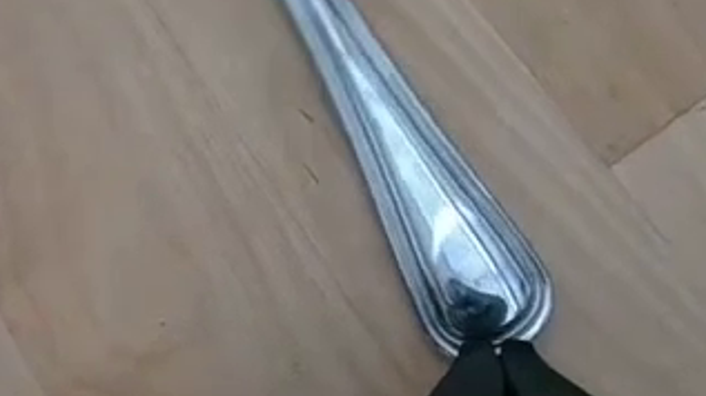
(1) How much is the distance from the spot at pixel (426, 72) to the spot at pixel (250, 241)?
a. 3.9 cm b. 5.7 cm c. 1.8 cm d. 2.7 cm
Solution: a
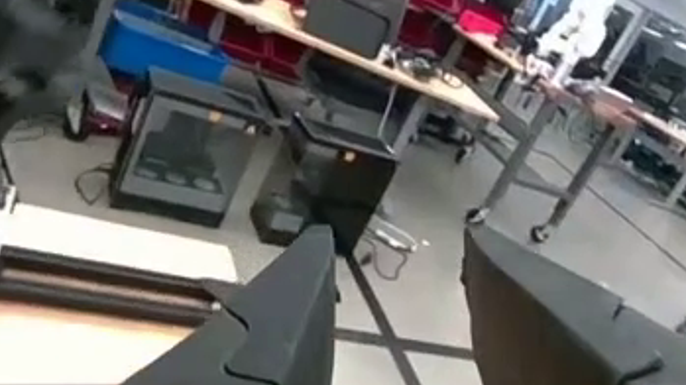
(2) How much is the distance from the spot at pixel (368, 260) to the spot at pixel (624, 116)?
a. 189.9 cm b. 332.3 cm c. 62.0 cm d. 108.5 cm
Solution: a
